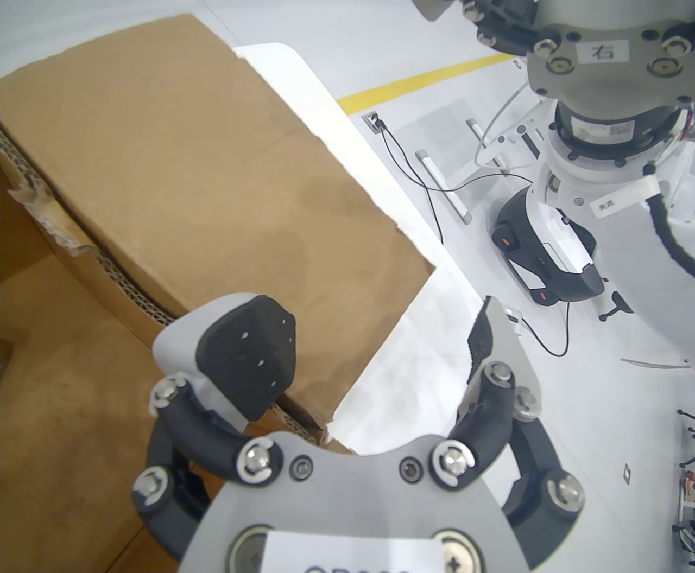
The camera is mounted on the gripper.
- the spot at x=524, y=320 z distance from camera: 1.48 m.
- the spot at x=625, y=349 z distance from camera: 2.14 m.
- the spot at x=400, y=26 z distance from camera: 1.73 m.
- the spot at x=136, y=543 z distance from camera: 0.17 m.
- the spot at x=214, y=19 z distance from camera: 1.05 m.
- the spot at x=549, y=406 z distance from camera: 1.45 m.
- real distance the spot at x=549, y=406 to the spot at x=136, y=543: 1.90 m.
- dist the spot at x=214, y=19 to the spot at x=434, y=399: 1.68 m.
